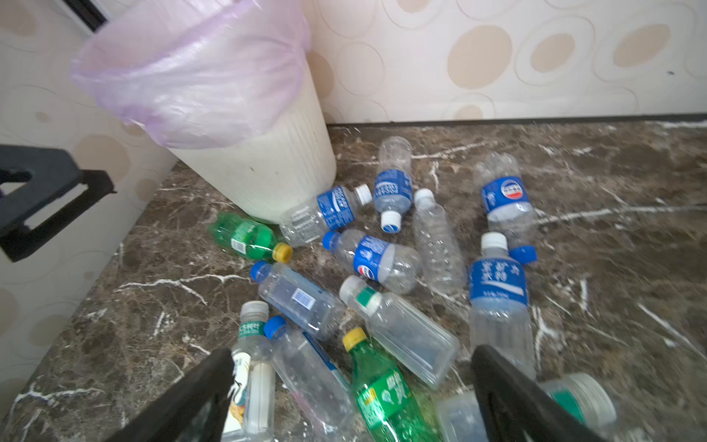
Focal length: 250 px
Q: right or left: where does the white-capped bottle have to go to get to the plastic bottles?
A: Left.
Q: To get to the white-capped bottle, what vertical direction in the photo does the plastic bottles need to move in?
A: Down.
